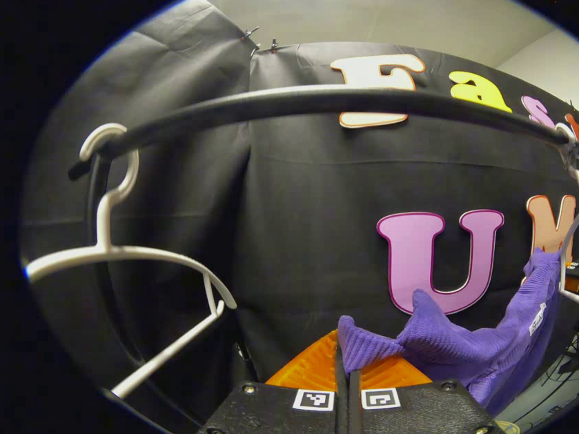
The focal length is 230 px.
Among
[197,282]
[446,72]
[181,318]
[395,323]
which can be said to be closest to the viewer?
[181,318]

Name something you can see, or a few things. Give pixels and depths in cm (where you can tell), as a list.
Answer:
- purple ribbed knit garment (491, 342)
- black rail (319, 101): 9.2 cm
- empty white hanger (112, 252)

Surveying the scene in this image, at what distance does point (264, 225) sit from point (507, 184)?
59.5 centimetres

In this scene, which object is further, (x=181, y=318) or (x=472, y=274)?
(x=472, y=274)

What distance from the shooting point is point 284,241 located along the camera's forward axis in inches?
17.15

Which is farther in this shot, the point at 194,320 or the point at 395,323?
the point at 395,323

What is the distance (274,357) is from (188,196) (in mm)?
408

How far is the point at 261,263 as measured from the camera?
1.408ft

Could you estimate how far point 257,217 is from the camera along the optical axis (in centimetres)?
44.4

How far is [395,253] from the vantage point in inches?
15.73

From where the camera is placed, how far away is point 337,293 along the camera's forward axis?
0.407 meters

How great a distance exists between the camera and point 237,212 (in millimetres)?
436

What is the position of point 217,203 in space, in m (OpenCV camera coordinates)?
(-0.131, -0.027, 0.381)

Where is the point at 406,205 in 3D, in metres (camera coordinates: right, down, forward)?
(0.241, -0.029, 0.411)

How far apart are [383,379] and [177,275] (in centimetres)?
31.0

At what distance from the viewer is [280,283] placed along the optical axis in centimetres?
42.2

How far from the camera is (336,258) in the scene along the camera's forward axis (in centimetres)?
42.1

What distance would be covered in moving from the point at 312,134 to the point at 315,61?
36.4 cm
